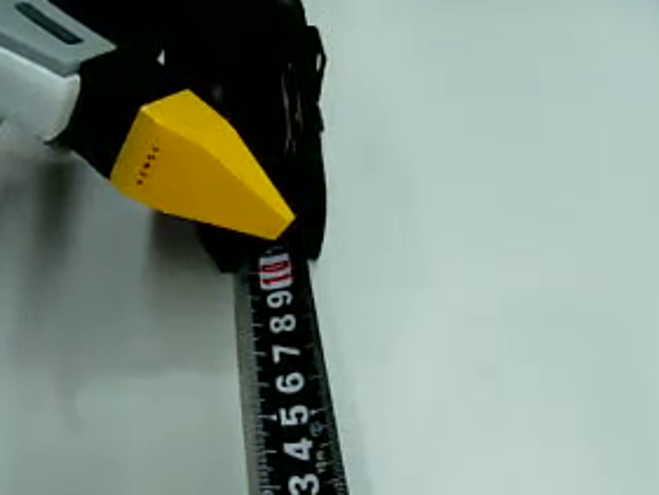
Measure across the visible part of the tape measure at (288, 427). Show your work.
True size ≈ 2.2 cm
Opposite edges: (249, 435), (334, 420)
Size in pixels = √((334 − 249)² + (435 − 420)²) = 86 px
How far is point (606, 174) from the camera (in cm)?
20.0
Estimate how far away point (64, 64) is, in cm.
10.6
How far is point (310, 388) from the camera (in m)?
0.126
